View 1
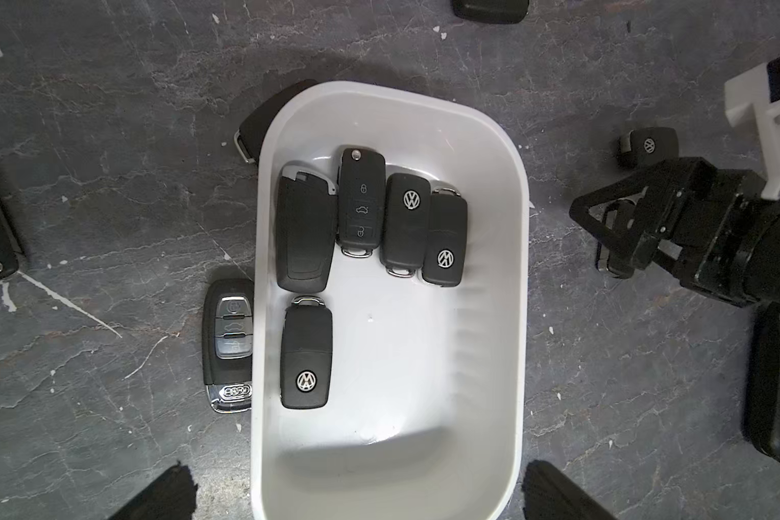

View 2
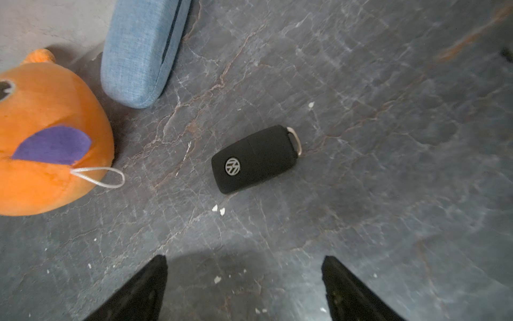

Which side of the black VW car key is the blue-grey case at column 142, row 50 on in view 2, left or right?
Left.
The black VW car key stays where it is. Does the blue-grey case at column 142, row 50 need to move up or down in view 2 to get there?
Down.
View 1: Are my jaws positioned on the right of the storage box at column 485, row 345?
No.
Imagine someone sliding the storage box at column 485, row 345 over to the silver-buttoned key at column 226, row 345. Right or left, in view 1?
Left.
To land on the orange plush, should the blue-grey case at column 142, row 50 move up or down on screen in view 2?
Down.
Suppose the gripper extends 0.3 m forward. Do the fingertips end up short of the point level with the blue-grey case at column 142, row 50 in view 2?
No.
